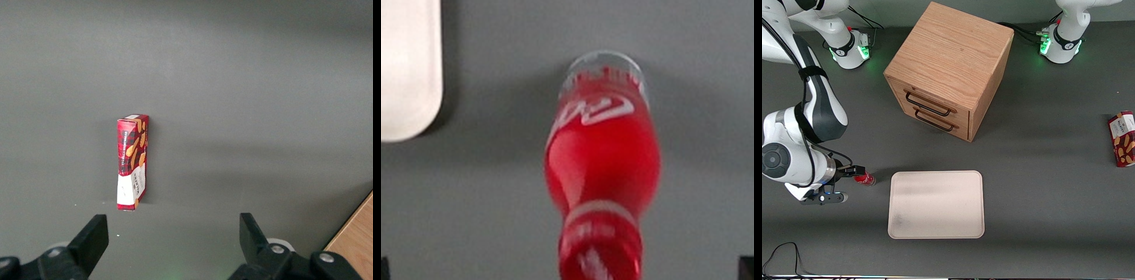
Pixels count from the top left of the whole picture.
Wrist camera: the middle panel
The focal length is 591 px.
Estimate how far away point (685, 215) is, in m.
0.386
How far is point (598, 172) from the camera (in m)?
0.224
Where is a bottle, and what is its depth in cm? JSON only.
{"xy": [598, 162], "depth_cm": 22.8}
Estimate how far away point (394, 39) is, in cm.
35.3
